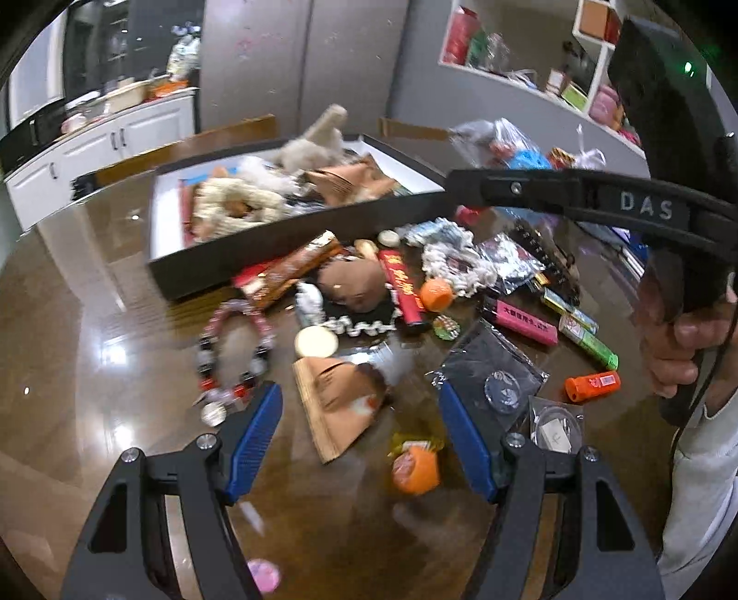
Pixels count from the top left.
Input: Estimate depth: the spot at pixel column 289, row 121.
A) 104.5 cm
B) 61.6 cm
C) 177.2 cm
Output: A
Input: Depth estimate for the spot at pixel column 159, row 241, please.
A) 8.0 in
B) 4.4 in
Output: A
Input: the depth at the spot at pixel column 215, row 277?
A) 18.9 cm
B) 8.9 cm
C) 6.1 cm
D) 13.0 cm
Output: A
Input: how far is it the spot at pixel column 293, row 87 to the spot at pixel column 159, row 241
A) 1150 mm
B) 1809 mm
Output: A
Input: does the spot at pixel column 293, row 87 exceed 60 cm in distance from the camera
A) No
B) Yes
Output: B
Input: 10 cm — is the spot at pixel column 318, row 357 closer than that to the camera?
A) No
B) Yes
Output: A
